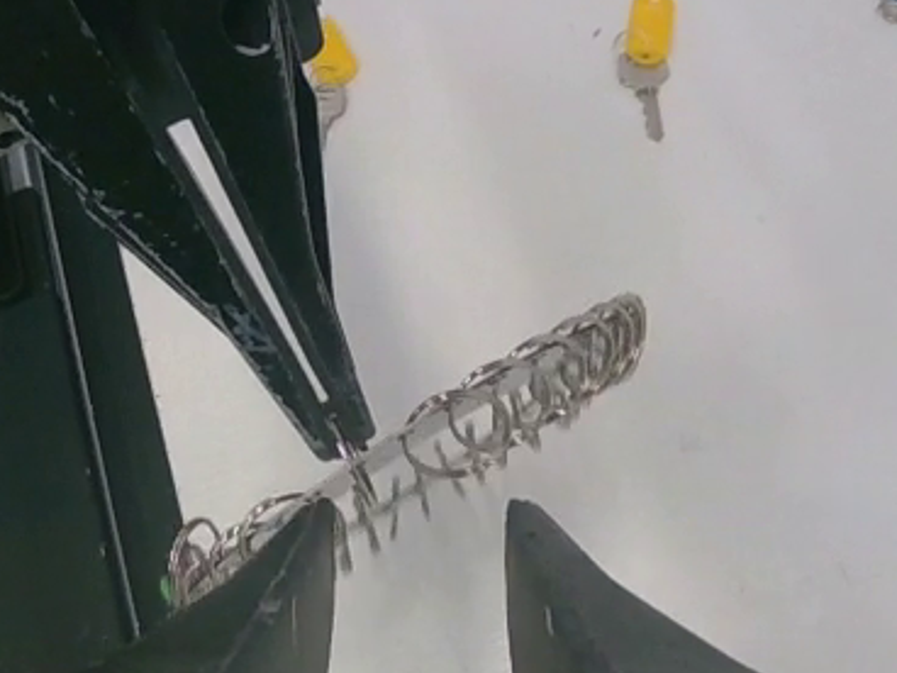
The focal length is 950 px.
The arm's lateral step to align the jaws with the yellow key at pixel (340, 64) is 1.8 in to the left.
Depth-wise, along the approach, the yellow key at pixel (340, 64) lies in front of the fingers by 15.2 in.
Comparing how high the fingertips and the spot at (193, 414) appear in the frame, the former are lower.
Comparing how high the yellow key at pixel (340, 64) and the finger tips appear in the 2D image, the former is higher.
